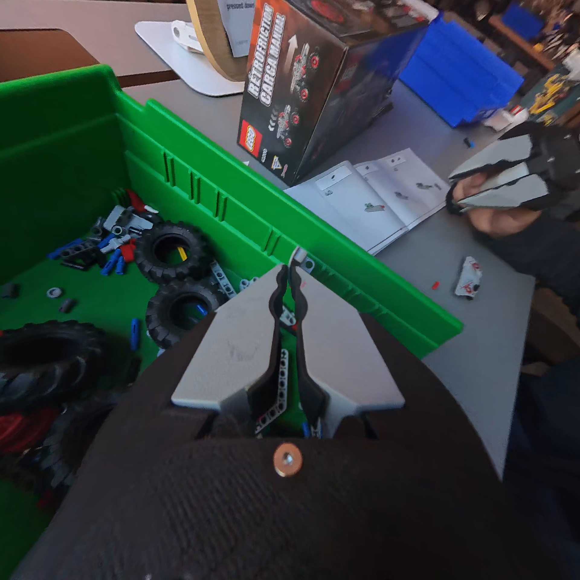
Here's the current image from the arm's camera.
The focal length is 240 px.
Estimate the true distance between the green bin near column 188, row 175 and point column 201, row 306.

Around 97 mm.

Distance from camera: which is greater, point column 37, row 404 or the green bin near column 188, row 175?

The green bin near column 188, row 175.

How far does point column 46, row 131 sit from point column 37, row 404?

Around 152 mm.

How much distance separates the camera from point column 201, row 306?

Around 192 mm.

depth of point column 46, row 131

Around 143 mm.

